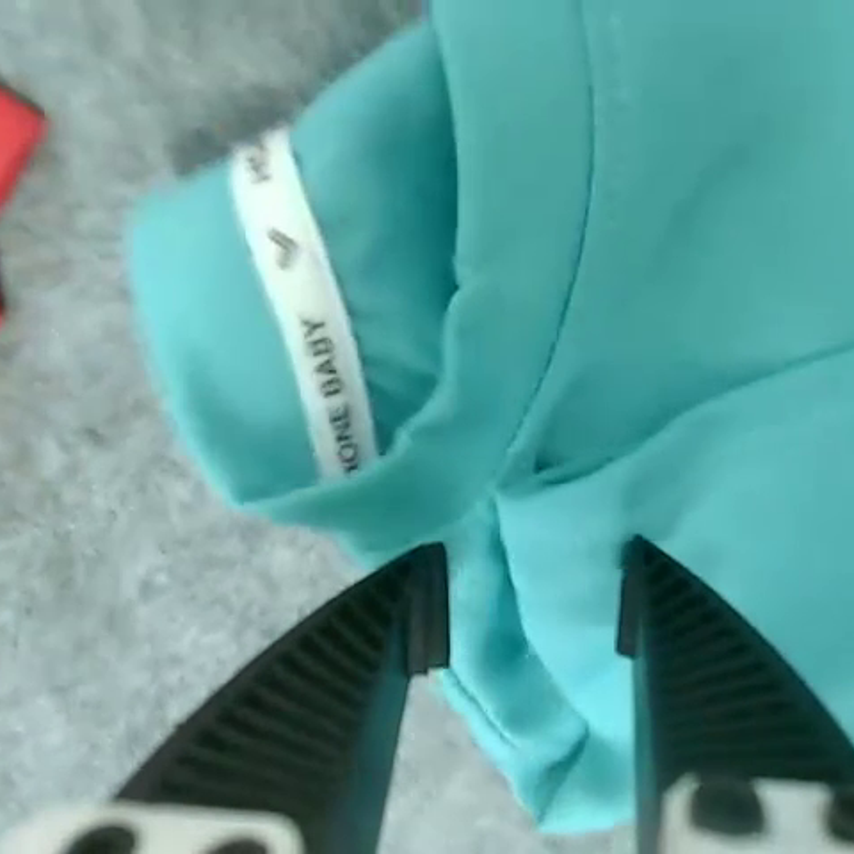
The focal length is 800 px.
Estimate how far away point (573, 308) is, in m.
0.121
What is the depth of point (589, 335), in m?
0.123
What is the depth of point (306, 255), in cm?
11.9
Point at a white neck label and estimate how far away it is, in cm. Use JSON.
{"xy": [315, 340], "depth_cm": 12.1}
